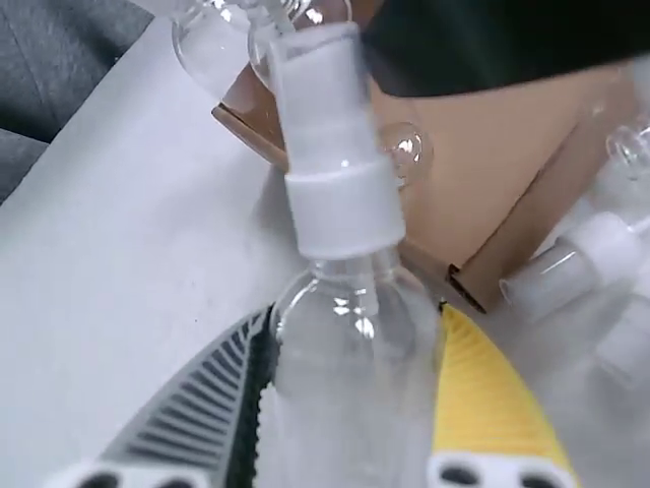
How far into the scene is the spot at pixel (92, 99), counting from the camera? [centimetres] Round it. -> 45 cm.
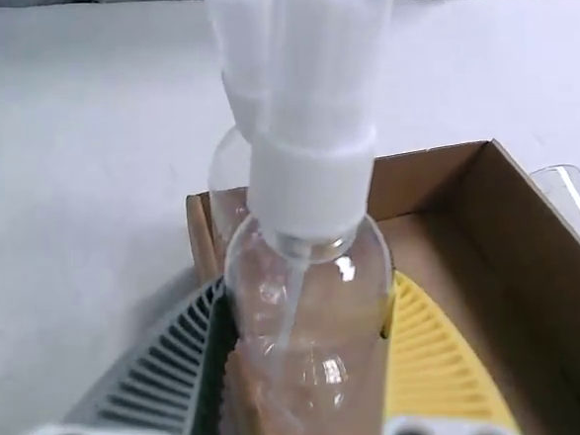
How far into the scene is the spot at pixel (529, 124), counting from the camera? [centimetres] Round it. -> 36 cm.
